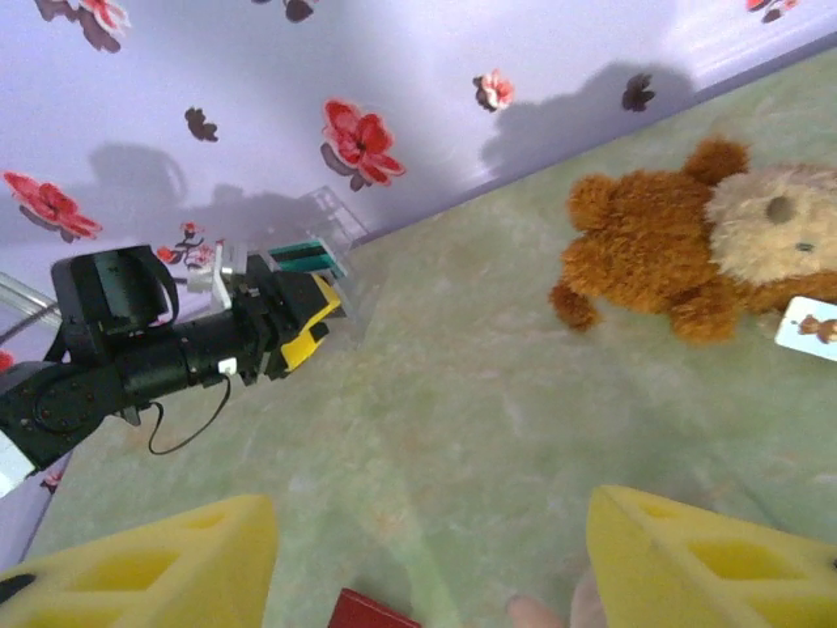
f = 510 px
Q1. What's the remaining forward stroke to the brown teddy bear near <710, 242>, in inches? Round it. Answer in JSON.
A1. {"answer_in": 10}

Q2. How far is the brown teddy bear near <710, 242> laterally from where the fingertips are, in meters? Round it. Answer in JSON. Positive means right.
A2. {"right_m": 0.19}

